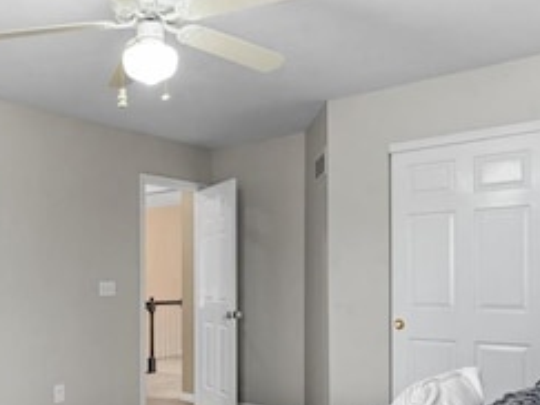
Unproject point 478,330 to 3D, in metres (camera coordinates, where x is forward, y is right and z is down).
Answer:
(4.06, 1.16, 0.75)

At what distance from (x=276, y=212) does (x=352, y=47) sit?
225 centimetres

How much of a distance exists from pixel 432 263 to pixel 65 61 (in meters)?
2.43

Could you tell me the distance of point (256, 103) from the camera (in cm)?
476

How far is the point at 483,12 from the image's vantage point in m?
3.41

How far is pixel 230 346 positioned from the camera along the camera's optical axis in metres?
5.47

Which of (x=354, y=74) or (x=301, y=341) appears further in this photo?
(x=301, y=341)

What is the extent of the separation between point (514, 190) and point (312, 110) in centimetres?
153

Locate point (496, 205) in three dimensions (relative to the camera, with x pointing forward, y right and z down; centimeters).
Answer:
(410, 124, 5)

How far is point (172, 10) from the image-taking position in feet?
8.02

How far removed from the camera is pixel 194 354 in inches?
247

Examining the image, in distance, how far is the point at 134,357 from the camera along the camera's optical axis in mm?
5183

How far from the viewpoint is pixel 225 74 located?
4.12 m

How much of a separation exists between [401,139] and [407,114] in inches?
5.9

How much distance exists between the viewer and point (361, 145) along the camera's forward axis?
459 cm

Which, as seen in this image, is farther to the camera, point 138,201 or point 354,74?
point 138,201

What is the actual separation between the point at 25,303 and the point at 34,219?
0.59 meters

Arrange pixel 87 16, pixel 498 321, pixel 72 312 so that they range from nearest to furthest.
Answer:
pixel 87 16, pixel 498 321, pixel 72 312

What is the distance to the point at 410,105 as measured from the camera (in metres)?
4.43

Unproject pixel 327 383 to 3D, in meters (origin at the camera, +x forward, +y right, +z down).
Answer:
(4.53, 0.37, 1.22)

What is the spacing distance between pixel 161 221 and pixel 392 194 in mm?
6009

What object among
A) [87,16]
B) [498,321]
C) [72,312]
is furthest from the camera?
[72,312]
